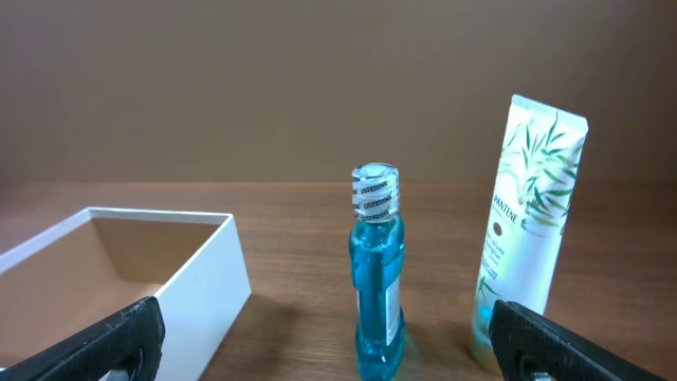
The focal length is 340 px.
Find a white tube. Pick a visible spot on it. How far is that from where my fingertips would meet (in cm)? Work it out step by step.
Where the fingertips would meet: pixel (334, 315), depth ≈ 9.5 cm
White tube: pixel (529, 221), depth ≈ 20.7 cm
Ahead = object depth − fingertip depth = 20.7 − 9.5 = 11.2 cm
Right of the fingertips ≈ 11.8 cm
Down from the fingertips ≈ -1.5 cm
Straight-line distance = √(ahead² + right² + down²) = √(11.2² + 11.8² + (-1.5)²) = 16.3 cm
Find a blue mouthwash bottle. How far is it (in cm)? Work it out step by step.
Location: (376, 276)
Opposite edges: (351, 271), (401, 271)
Apparent size = 401 − 351 = 50 px
Physical size ≈ 3.5 cm
Distance = focal length × physical size ÷ apparent size = 340 × 3.5 ÷ 50 = 23.8 cm
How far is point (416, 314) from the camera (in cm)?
33.5
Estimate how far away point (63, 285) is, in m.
0.35
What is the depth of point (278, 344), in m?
0.32
